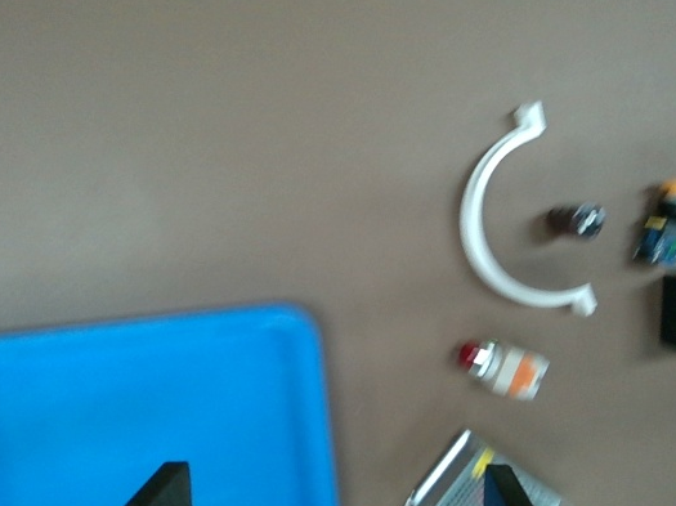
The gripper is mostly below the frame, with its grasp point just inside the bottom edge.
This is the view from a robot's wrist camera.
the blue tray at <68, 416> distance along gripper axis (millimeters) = 264
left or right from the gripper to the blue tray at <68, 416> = left
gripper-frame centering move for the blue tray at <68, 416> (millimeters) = left by 252 / down by 60
